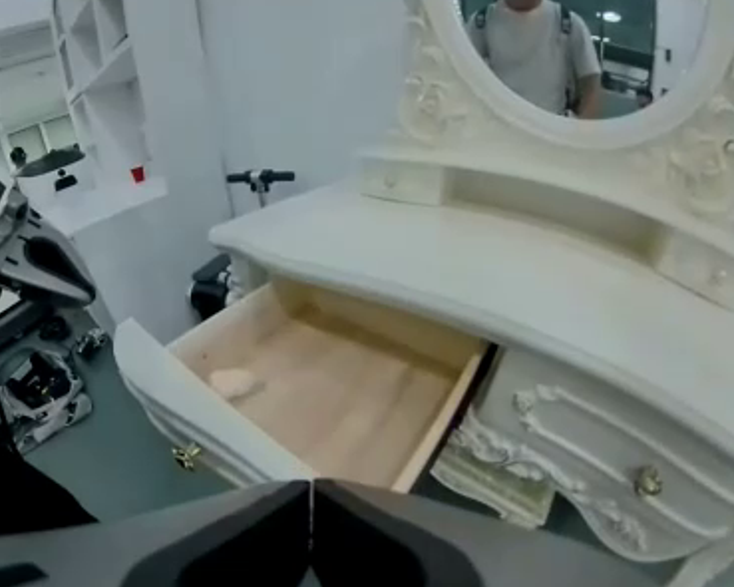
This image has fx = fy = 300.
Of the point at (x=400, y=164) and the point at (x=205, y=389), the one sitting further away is the point at (x=400, y=164).
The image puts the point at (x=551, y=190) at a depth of 20 inches.
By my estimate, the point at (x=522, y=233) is 19 inches from the camera.
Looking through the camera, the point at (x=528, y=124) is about 19 inches away.
